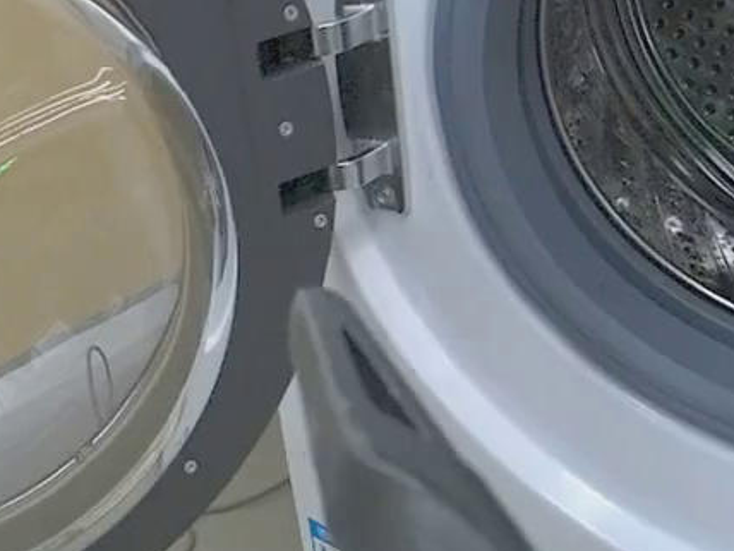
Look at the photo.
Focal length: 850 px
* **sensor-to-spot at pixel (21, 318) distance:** 35.0 centimetres
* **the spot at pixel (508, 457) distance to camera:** 51.8 centimetres
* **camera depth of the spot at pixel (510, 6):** 43.7 centimetres
